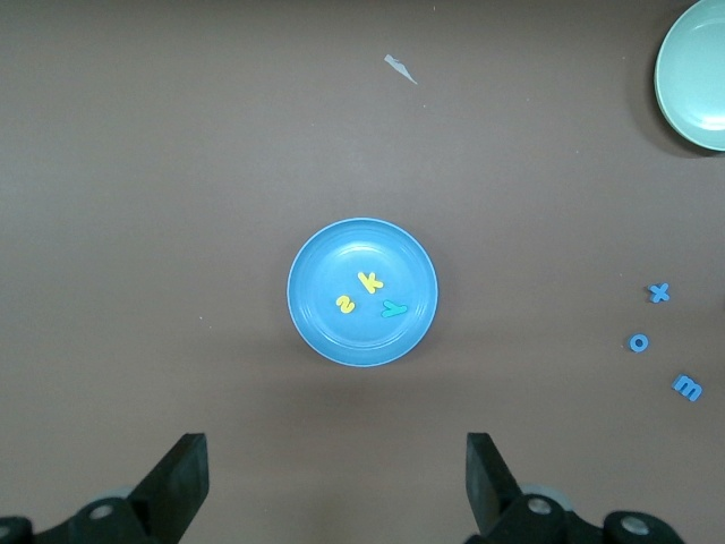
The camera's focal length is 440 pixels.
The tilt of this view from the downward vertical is 4 deg.
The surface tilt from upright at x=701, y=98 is 89 deg.
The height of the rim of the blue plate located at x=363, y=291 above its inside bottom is 1.7cm.
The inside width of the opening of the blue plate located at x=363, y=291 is 18.4cm.
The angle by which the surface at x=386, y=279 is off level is 1 deg.
